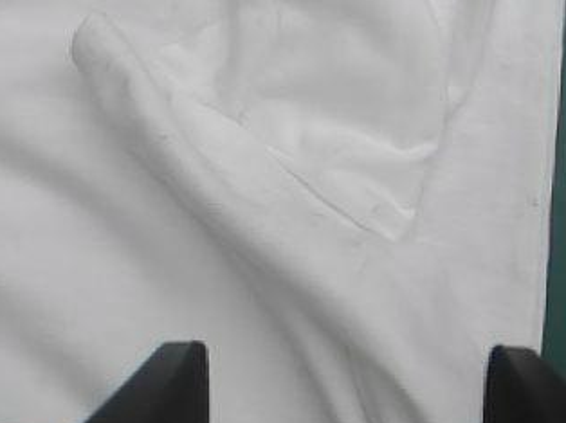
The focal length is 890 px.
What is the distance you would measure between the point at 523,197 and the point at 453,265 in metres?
0.03

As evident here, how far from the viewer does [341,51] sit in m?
0.30

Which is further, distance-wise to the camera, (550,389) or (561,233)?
(561,233)

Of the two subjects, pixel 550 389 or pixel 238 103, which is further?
pixel 238 103

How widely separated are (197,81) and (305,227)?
0.06 m

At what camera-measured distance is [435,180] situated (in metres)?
0.30

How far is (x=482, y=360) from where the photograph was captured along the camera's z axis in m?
0.30

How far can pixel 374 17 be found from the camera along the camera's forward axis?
301 mm

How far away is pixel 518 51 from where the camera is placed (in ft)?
0.98

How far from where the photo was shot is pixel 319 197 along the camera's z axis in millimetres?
305

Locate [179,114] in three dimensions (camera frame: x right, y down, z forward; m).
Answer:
(-0.036, -0.034, 0.315)

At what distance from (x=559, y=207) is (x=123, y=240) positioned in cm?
15.4

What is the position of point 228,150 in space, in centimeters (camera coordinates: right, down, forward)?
(-1.9, -2.1, 31.2)

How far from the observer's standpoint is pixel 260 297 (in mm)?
312

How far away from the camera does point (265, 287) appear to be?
12.22 inches

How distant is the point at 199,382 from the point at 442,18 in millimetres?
215

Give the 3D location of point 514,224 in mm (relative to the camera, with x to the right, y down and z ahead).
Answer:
(79, 4, 300)

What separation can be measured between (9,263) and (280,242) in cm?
9.8

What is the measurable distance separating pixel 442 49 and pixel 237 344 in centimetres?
12.5

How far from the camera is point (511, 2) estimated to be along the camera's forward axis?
29.7 cm

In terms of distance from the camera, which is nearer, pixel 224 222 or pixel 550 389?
pixel 550 389
